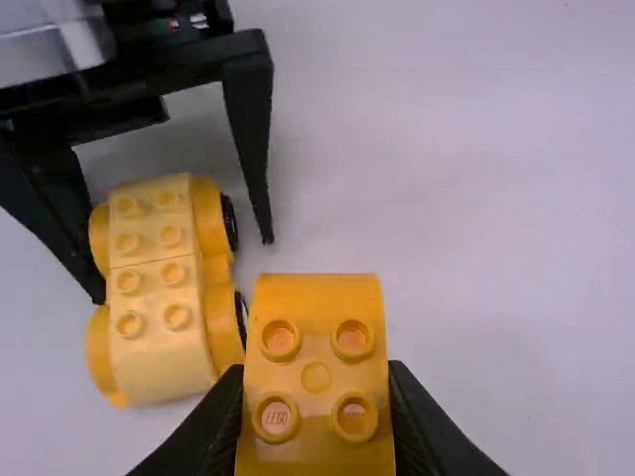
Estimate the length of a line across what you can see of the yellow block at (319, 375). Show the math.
Physical size ≈ 3.0 cm
Opposite edges: (244, 375), (387, 375)
Size in the image = 387 - 244 = 143 px
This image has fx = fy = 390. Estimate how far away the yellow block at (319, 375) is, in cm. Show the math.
Depth = focal length * physical size / size in the image = 390 * 3.0 / 143 = 8.2 cm
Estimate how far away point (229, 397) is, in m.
0.074
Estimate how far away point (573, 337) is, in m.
0.181
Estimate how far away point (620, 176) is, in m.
0.221
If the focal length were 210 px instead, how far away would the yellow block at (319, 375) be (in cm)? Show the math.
Depth = focal length * physical size / size in the image = 210 * 3.0 / 143 = 4.4 cm
